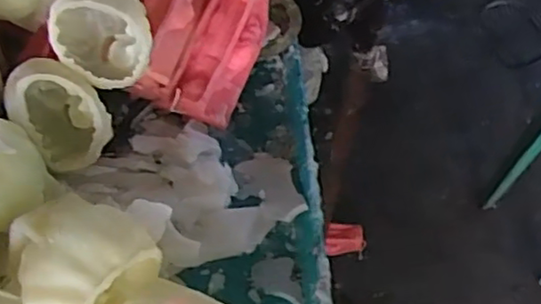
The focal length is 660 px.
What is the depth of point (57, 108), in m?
0.464
